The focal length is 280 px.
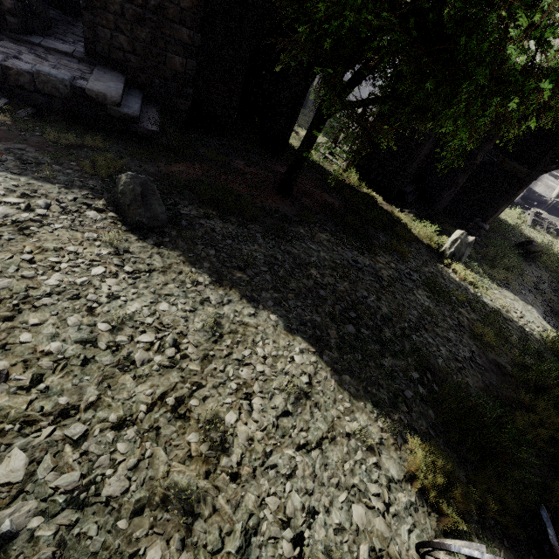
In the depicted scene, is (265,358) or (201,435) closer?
(201,435)

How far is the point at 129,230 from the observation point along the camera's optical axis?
5535mm

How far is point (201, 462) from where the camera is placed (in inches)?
124

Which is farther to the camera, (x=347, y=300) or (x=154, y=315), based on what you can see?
(x=347, y=300)

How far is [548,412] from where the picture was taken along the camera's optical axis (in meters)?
6.58

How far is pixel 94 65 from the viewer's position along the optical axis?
357 inches

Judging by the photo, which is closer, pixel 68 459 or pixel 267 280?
pixel 68 459

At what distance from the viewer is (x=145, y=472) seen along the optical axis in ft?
9.49

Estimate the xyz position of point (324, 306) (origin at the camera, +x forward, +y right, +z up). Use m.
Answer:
(6.27, 1.01, -0.60)

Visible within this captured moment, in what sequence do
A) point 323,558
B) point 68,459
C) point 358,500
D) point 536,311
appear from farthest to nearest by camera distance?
point 536,311
point 358,500
point 323,558
point 68,459

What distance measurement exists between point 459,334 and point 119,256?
28.5ft

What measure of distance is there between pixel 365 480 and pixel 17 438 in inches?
158

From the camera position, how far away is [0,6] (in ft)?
25.5

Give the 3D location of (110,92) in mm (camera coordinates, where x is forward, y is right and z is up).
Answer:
(8055, -4871, 5399)

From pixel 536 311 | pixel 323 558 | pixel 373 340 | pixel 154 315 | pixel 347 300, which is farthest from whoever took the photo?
pixel 536 311

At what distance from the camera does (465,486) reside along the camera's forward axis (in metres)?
4.41

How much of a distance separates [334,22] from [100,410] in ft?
18.9

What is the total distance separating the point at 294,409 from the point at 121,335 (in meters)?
2.67

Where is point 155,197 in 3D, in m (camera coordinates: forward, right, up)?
(5.76, -2.57, 1.68)

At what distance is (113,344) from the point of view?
3736 millimetres

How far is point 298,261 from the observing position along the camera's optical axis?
23.6ft

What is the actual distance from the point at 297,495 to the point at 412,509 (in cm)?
174

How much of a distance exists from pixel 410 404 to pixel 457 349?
10.2 feet
